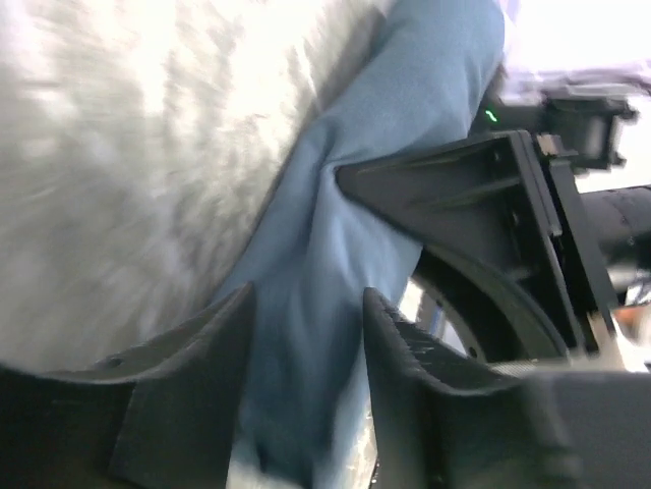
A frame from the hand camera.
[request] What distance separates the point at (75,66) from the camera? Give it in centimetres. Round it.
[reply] Approx. 10 centimetres.
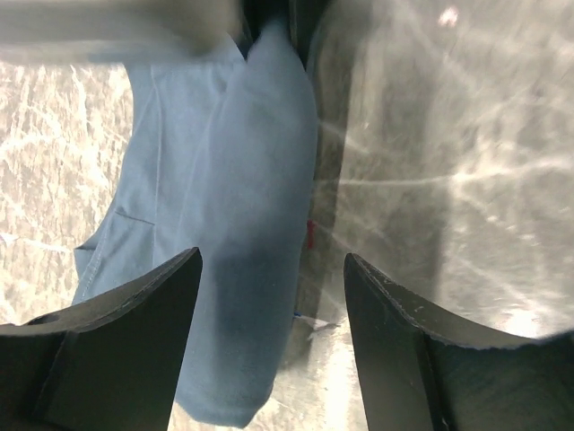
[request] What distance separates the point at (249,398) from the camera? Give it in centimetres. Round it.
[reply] Approx. 16 centimetres.
